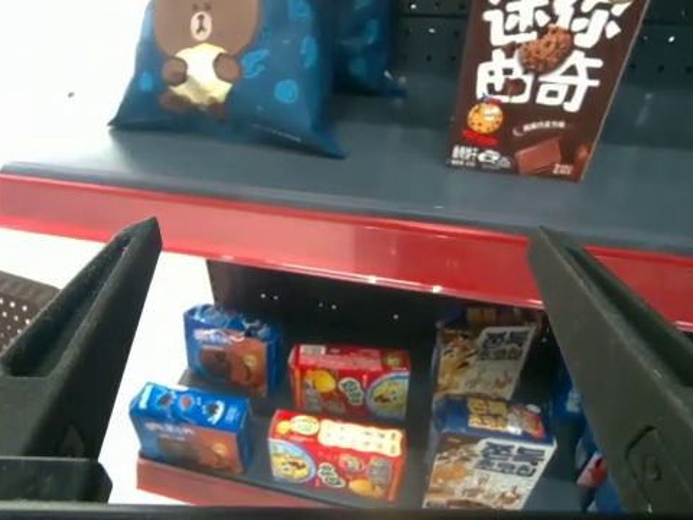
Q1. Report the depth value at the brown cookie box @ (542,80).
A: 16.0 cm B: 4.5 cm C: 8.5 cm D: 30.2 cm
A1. D: 30.2 cm

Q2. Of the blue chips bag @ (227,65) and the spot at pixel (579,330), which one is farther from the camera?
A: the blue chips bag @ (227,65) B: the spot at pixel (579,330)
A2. A: the blue chips bag @ (227,65)

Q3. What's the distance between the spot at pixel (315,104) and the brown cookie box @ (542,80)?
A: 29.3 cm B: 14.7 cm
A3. B: 14.7 cm

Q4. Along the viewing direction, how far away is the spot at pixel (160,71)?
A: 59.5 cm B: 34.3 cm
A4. B: 34.3 cm

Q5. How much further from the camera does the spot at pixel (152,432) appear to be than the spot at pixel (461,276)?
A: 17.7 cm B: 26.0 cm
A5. B: 26.0 cm

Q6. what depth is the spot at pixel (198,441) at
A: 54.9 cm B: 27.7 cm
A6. A: 54.9 cm

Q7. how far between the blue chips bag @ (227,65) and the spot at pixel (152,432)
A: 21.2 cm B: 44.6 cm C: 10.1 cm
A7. B: 44.6 cm

